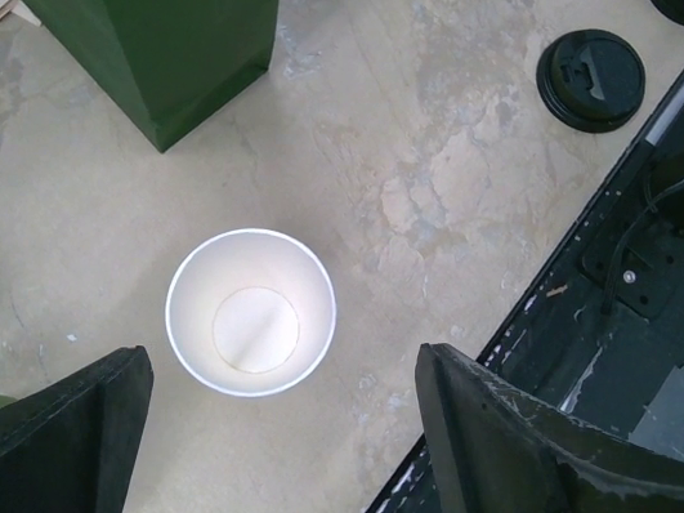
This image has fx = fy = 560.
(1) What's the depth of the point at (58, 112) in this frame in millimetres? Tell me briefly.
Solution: That's 407 mm.
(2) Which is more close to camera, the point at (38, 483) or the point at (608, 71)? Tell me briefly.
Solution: The point at (38, 483).
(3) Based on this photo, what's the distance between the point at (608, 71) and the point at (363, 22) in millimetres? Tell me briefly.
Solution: Straight line: 203 mm.
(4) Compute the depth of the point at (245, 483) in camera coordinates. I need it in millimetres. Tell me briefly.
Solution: Roughly 367 mm.
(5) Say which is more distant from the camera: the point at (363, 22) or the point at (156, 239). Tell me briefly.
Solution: It would be the point at (363, 22).
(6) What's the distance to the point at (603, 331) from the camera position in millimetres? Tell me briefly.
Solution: 417 mm, roughly.
